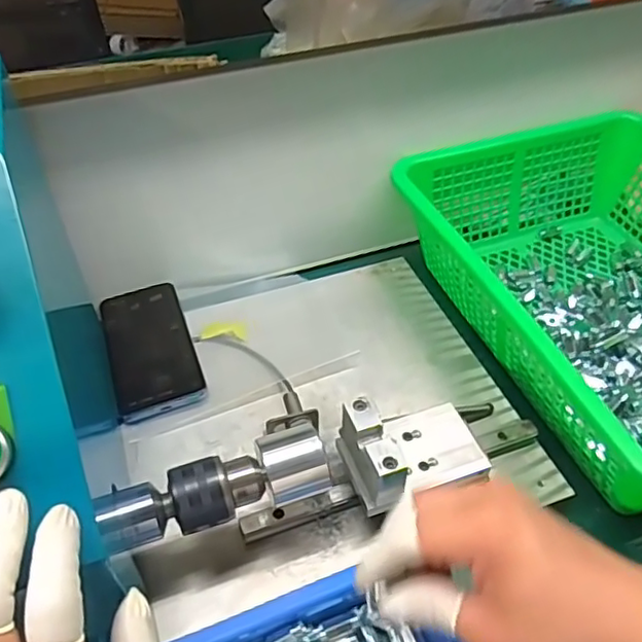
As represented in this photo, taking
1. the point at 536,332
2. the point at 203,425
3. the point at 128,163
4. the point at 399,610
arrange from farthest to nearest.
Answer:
1. the point at 128,163
2. the point at 203,425
3. the point at 536,332
4. the point at 399,610

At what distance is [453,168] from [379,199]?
0.383 ft

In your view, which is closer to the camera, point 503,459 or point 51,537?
point 51,537

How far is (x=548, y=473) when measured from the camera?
47.6cm

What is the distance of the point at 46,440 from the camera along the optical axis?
0.965ft

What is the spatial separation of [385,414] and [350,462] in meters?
0.082

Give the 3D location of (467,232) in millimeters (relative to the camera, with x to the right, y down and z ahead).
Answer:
(162, -98, 695)

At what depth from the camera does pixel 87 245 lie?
65.9 centimetres

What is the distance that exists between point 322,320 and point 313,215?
0.202 m

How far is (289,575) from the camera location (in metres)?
0.422

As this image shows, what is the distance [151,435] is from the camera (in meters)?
0.502

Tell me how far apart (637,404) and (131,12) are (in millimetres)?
1866

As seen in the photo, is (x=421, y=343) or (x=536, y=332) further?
(x=421, y=343)

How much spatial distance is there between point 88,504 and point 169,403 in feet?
0.706

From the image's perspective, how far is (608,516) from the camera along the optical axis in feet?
1.587

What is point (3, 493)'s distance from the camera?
278 millimetres

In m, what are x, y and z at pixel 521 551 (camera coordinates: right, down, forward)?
(0.094, 0.109, 0.297)

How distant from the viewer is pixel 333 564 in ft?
1.398

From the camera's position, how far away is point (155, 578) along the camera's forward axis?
42.8 centimetres

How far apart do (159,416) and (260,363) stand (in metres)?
0.097

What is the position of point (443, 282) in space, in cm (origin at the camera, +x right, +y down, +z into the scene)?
(12.7, -4.0, 65.1)

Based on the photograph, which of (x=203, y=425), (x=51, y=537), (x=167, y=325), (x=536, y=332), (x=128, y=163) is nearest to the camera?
(x=51, y=537)
